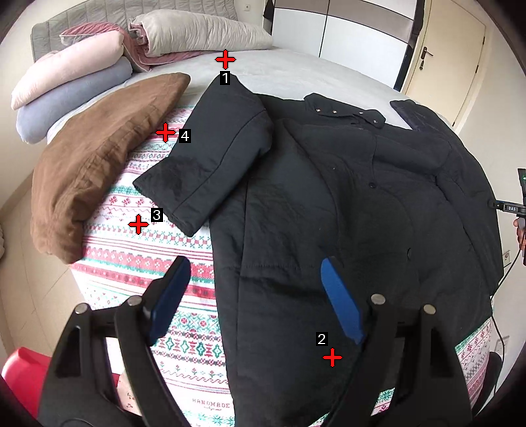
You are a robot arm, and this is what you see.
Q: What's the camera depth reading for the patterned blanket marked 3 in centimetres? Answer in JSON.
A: {"result_cm": 25.4}
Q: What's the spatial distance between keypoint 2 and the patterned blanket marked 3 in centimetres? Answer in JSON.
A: {"result_cm": 29.0}
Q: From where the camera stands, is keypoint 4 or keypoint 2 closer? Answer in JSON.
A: {"result": "keypoint 2"}
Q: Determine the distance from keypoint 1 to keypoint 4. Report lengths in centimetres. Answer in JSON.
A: {"result_cm": 75.5}
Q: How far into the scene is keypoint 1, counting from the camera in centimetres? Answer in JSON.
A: {"result_cm": 82.6}
